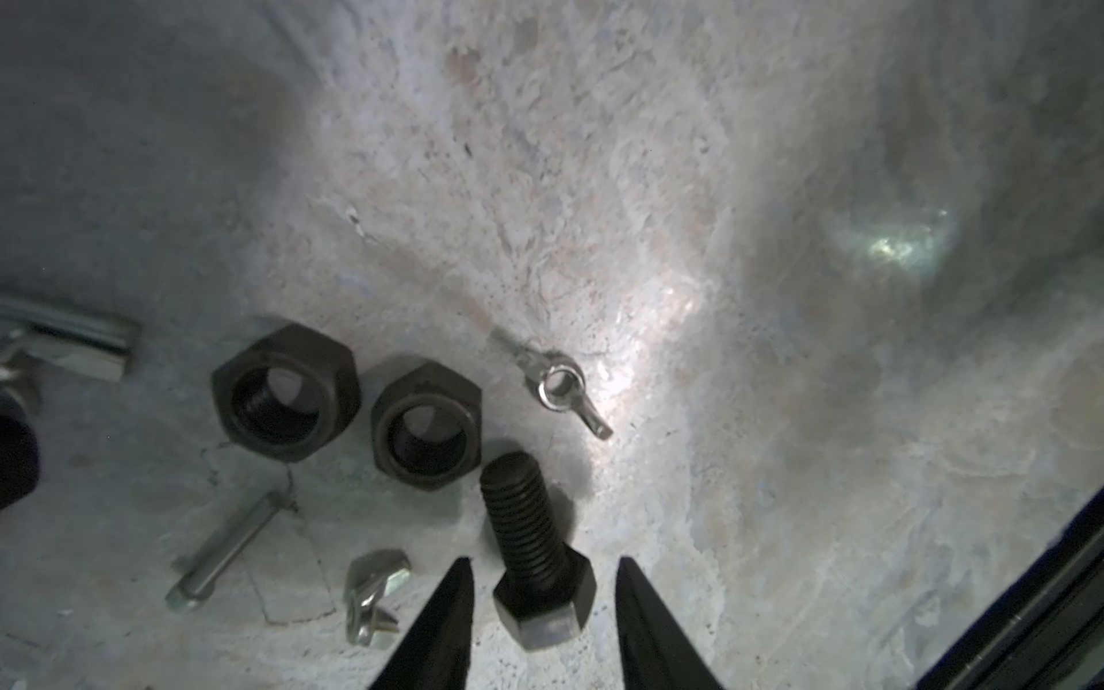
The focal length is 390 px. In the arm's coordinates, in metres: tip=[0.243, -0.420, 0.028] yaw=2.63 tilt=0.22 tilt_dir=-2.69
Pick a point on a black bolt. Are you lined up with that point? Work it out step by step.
Black bolt: pixel (535, 556)
Where the gripper would land: (546, 560)
Offset right in the image ~ -0.002 m
Offset up in the image ~ 0.001 m
Image right, in the arm's axes = (cos(yaw), sin(yaw)) = (cos(2.63), sin(2.63)) = (-0.872, 0.490)
Image up, in the arm's axes = (-sin(yaw), cos(yaw)) = (-0.490, -0.872)
Move = offset right * image right + offset up * image up = -0.002 * (-0.872, 0.490) + 0.001 * (-0.490, -0.872) = (0.001, -0.002) m
Target = tip + move = (0.243, -0.420) + (0.001, -0.002) = (0.244, -0.422) m
Distance to move = sqrt(0.001**2 + (-0.002)**2) = 0.002 m
Lined up (within 0.02 m)? 0.002 < 0.02, so yes
